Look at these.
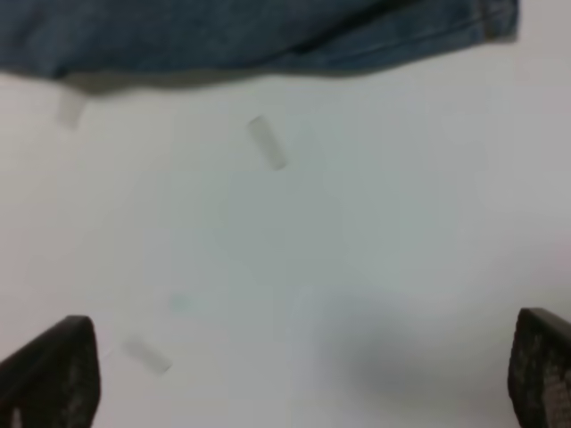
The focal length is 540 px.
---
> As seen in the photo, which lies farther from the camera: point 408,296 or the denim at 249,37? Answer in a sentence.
Between point 408,296 and the denim at 249,37, the one lying at greater depth is point 408,296.
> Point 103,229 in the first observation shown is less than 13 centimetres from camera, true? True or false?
false
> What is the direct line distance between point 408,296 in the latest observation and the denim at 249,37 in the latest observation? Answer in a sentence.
Taking depth into account, point 408,296 in the latest observation and the denim at 249,37 in the latest observation are 17.4 centimetres apart.
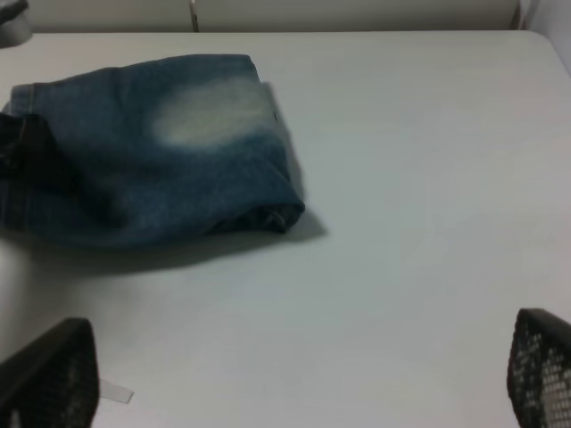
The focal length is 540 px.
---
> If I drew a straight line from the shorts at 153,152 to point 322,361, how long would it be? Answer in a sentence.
From the shorts at 153,152 to point 322,361 it is 24.1 centimetres.
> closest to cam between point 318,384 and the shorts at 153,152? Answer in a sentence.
Of the two, point 318,384 and the shorts at 153,152, the one nearest the camera is point 318,384.
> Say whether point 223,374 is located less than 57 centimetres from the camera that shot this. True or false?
true
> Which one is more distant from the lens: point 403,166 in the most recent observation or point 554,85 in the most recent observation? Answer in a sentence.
Measured from the camera, the farther of point 403,166 in the most recent observation and point 554,85 in the most recent observation is point 554,85 in the most recent observation.
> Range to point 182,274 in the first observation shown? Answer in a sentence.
In camera coordinates, point 182,274 in the first observation shown has a depth of 31.2 centimetres.
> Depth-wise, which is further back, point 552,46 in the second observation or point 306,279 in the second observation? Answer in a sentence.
Between point 552,46 in the second observation and point 306,279 in the second observation, the more distant from the lens is point 552,46 in the second observation.
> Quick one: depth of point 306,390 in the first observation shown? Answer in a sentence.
The camera sees point 306,390 in the first observation shown at a depth of 33.4 centimetres.
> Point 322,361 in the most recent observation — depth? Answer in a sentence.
The distance from the camera to point 322,361 in the most recent observation is 39.7 centimetres.
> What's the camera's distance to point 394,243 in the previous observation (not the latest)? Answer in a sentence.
Seen from the camera, point 394,243 in the previous observation (not the latest) lies at a depth of 31.9 centimetres.
